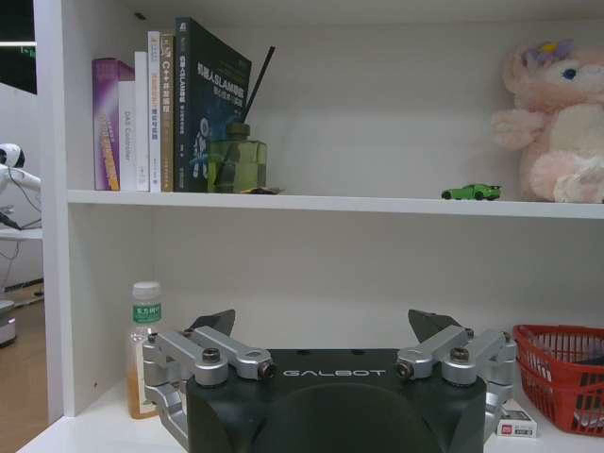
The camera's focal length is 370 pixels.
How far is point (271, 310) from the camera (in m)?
0.760
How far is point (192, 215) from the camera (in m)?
0.760
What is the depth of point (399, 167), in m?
0.705
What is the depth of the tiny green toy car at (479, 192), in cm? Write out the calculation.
Physical size ≈ 8.1 cm
Edges: (442, 192), (501, 192)
Size in pixels = 501 - 442 = 59 px
Distance from the camera = focal length · physical size / size in pixels = 370 · 8.1 / 59 = 50.8 cm
